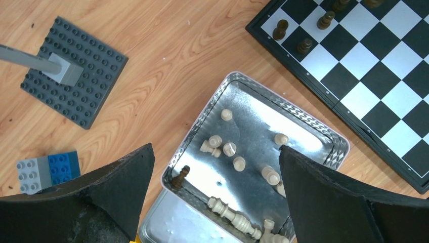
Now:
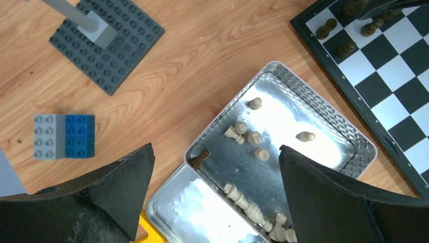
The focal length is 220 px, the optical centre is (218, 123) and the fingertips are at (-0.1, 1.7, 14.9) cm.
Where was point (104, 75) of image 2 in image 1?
[78, 111]
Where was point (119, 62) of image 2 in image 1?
[89, 96]
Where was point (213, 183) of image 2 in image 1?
[197, 199]
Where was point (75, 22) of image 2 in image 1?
[37, 68]
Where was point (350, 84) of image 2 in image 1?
[316, 80]
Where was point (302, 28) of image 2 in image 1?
[259, 32]
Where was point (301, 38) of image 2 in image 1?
[260, 42]
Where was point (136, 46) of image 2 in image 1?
[102, 78]
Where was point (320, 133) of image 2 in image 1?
[295, 132]
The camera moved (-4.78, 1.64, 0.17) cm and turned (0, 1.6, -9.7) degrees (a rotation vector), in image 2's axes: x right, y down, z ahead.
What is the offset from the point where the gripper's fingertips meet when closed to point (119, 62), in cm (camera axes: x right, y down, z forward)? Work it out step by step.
In image 1: (89, 96)
Lens distortion: small
Corrected for the turn = (89, 96) rotated by (0, -1.6, 9.7) degrees = (87, 73)
Shift in x = 87 − 119 = -32 px
Pixels from centre = 87 − 218 = -131 px
Depth = (focal length × move right − pixels from centre × move ahead) ÷ shift = (220 × (-4.78) − (-131) × 0.17) ÷ (-32) = (-1051.6 − (-22.27)) ÷ (-32) = -1029.33 ÷ (-32) = 32.2 cm
Right of the camera ≈ -14.7 cm
Down from the camera ≈ -9.1 cm
Offset = (right, down, depth) − fingertips = (-14.7, -9.1, 32.2) − (-0.1, 1.7, 14.9) = (-14.6, -10.8, 17.3) cm
Between the fingers? no
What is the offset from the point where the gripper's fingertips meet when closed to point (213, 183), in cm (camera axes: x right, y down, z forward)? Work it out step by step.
In image 1: (197, 199)
Lens distortion: small
Corrected for the turn = (197, 199) rotated by (0, -1.6, 9.7) degrees = (178, 194)
Shift in x = 178 − 213 = -35 px
Pixels from centre = 178 − 218 = -40 px
Depth = (focal length × move right − pixels from centre × move ahead) ÷ shift = (220 × (-4.78) − (-40) × 0.17) ÷ (-35) = (-1051.6 − (-6.8)) ÷ (-35) = -1044.8 ÷ (-35) = 29.9 cm
Right of the camera = (x − centre x) × depth ÷ focal length = (213 − 218) × 29.9 ÷ 220 = -0.7 cm
Down from the camera = (y − centre y) × depth ÷ focal length = (183 − 123) × 29.9 ÷ 220 = 8.2 cm
Offset = (right, down, depth) − fingertips = (-0.7, 8.2, 29.9) − (-0.1, 1.7, 14.9) = (-0.6, 6.5, 15.0) cm
Between the fingers? no
